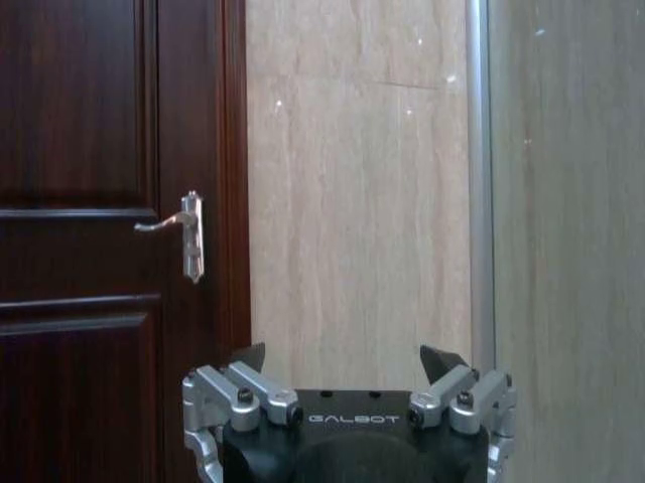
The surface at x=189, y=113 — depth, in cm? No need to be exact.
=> 69 centimeters
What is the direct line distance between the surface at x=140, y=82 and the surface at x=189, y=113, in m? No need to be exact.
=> 0.10 meters
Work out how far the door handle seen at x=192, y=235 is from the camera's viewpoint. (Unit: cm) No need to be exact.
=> 67 centimeters
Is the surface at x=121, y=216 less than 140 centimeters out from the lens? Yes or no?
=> Yes
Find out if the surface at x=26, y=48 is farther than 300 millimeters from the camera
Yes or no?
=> Yes
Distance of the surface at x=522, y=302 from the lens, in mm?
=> 665 millimeters
